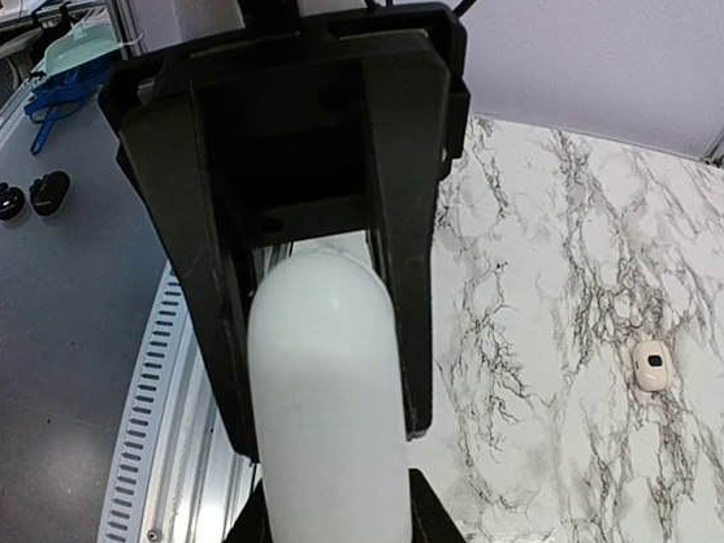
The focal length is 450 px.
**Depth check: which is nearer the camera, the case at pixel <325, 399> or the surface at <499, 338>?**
The case at pixel <325, 399>

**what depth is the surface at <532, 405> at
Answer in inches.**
14.9 inches

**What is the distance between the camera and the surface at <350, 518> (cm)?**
6.2 centimeters

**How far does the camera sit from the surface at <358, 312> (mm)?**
69 millimeters

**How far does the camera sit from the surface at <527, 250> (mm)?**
472 millimeters

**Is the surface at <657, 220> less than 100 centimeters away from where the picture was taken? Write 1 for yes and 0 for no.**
1

